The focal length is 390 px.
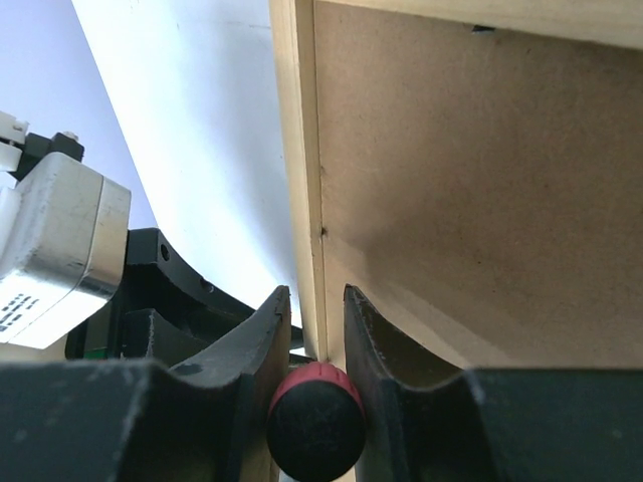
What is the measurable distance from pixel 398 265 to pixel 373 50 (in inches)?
2.72

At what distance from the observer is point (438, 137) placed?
3.92 inches

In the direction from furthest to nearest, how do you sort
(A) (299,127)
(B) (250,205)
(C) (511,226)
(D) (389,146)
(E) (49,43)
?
(E) (49,43)
(B) (250,205)
(A) (299,127)
(D) (389,146)
(C) (511,226)

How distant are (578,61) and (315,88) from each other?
82mm

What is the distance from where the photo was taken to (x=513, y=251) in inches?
3.76

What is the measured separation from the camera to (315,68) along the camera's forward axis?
12.7 cm

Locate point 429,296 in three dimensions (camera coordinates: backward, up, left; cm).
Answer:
(-13.1, -1.7, -3.6)

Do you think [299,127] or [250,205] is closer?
[299,127]

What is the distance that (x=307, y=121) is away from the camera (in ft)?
0.45

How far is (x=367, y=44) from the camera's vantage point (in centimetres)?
10.5

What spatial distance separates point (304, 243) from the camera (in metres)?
0.18

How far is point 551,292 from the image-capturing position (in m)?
0.09

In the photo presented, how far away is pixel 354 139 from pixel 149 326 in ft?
0.32

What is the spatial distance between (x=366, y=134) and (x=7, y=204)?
3.84 inches

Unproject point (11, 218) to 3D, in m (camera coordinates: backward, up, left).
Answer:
(-0.095, 0.007, 0.076)

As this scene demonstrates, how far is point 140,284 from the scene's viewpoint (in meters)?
0.17

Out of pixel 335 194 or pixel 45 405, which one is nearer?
pixel 45 405

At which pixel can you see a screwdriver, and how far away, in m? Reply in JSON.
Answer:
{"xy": [314, 412], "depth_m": 0.084}
